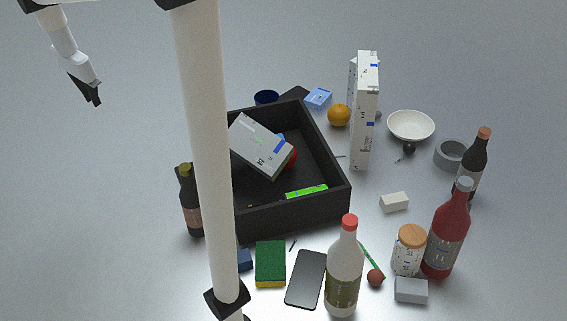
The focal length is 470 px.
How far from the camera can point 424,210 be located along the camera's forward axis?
126.4 centimetres

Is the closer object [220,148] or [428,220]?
[220,148]

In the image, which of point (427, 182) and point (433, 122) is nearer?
point (427, 182)

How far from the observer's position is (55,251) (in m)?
1.20

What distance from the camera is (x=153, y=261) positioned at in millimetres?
1165

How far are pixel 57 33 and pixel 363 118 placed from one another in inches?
29.38

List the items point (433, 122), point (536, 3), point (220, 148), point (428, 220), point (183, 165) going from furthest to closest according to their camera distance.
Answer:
1. point (536, 3)
2. point (433, 122)
3. point (428, 220)
4. point (183, 165)
5. point (220, 148)

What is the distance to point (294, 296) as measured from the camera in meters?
1.08

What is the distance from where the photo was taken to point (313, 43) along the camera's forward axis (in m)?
1.91

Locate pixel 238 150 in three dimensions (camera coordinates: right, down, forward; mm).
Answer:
(-120, -26, 1246)

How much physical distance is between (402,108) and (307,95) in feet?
1.08

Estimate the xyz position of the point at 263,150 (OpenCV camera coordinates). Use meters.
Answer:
(-0.053, -0.026, 1.243)

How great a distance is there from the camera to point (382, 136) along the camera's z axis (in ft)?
4.87

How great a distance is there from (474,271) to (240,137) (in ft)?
2.22

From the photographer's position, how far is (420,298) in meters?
1.05

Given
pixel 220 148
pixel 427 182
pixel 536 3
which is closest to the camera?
pixel 220 148

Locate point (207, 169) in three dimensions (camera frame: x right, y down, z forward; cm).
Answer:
(-9.5, 1.1, 58.5)

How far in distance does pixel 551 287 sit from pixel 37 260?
1.25m

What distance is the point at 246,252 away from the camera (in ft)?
3.71

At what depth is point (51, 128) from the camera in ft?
5.09

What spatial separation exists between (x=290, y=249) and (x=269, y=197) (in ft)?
0.61

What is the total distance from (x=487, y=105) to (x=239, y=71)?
895 millimetres

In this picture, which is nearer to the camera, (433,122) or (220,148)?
(220,148)
